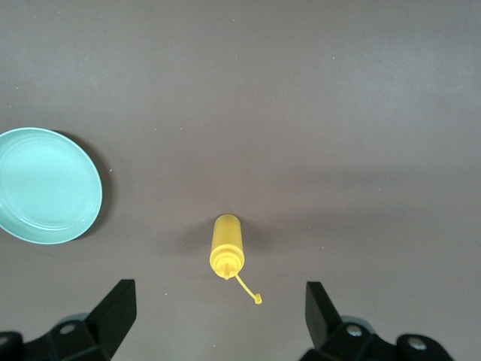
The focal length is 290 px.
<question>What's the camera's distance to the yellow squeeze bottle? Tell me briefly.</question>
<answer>The scene depth at the yellow squeeze bottle is 38.4cm.</answer>
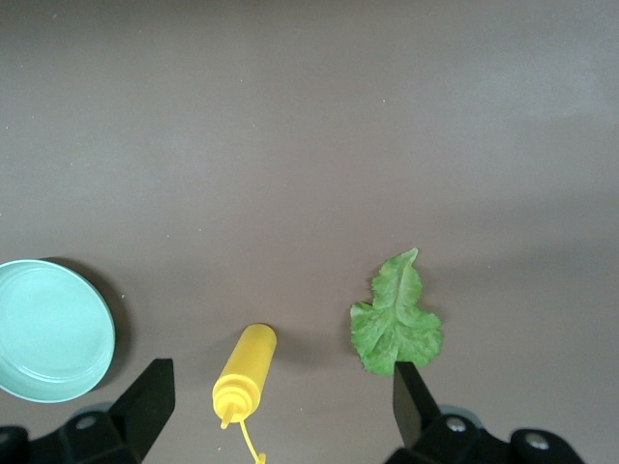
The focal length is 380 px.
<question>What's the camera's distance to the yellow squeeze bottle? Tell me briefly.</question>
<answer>The scene depth at the yellow squeeze bottle is 35.3cm.</answer>
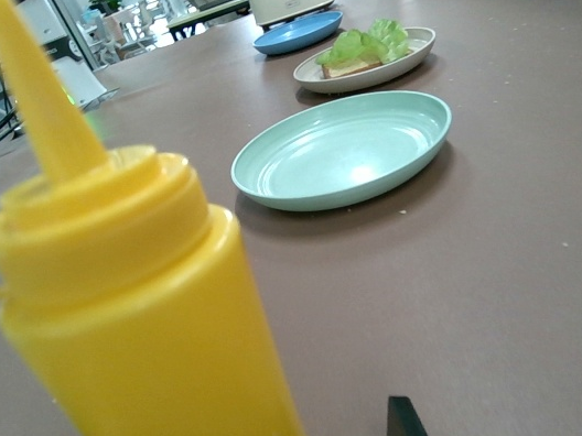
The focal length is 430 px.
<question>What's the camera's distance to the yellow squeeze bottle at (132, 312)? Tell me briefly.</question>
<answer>The scene depth at the yellow squeeze bottle is 7.1cm.</answer>
